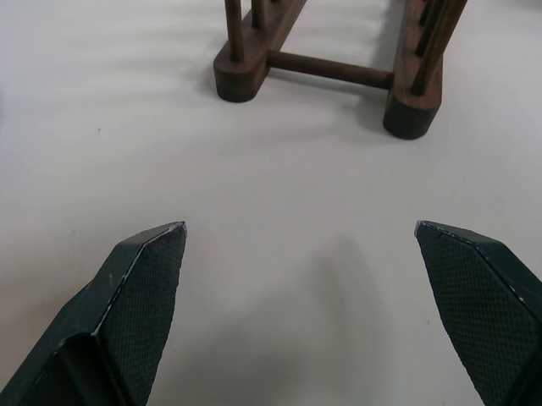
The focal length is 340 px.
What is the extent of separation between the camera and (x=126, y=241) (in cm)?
7.8

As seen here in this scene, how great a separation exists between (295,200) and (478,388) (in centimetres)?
9.0

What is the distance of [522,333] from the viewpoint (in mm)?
60

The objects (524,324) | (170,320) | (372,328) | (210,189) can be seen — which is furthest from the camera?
(210,189)

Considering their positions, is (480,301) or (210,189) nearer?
(480,301)

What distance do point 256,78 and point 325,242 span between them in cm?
10.1

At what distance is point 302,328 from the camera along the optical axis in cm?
11.1

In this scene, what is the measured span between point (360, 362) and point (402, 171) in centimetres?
8.8

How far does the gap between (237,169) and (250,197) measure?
1.7cm

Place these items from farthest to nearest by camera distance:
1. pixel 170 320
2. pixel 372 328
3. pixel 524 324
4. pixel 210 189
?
pixel 210 189 → pixel 372 328 → pixel 170 320 → pixel 524 324

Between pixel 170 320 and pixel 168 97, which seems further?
pixel 168 97

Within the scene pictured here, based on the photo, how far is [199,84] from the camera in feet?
0.63

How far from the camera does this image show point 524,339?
5.9cm

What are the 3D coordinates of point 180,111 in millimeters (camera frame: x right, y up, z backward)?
(-48, 49, -176)

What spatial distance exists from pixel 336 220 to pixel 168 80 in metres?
0.13

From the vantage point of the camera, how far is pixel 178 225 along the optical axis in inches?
3.74

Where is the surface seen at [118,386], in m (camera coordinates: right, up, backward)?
(-0.028, -0.034, -0.061)

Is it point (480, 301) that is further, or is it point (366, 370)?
point (366, 370)

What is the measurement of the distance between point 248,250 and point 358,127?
0.294ft

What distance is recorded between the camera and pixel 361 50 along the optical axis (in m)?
0.22

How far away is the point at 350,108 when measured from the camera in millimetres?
180

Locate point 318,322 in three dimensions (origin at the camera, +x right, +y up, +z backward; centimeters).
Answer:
(1.6, -4.0, -11.3)

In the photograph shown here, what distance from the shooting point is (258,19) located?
7.72 inches
